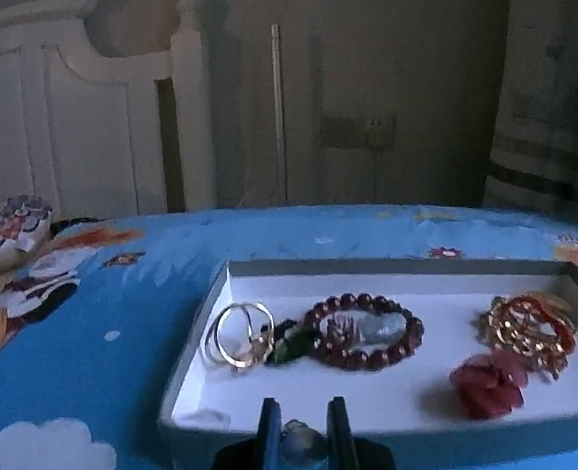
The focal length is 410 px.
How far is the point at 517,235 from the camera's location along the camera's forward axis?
0.453 m

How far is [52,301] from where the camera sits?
340mm

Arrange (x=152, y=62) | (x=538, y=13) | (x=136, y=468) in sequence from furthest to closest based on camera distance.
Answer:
(x=152, y=62), (x=538, y=13), (x=136, y=468)

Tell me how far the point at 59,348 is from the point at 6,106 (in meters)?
1.009

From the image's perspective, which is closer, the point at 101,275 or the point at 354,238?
the point at 101,275

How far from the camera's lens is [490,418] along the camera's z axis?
0.176 metres

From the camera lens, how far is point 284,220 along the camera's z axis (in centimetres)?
49.7

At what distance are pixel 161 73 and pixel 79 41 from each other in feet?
0.863

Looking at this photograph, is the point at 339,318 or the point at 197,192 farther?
the point at 197,192

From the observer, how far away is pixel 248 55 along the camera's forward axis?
3.052 ft

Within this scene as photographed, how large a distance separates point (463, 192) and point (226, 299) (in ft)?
2.891

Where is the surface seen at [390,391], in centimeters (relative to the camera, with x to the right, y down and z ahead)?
(5.7, 8.6, 21.4)

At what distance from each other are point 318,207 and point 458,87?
63.4 centimetres

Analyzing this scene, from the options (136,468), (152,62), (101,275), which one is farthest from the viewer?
(152,62)

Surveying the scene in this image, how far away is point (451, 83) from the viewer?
92.4cm

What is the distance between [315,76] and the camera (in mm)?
943

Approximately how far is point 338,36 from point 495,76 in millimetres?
399

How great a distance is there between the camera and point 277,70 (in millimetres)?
874

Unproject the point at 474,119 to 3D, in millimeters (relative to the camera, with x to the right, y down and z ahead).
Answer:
(459, -310, 946)

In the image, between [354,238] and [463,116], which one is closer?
[354,238]

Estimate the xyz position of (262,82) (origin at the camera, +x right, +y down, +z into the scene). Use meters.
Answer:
(-0.064, -0.370, 0.949)

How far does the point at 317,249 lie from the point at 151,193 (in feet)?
2.338

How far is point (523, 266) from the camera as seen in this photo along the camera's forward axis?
0.303 m
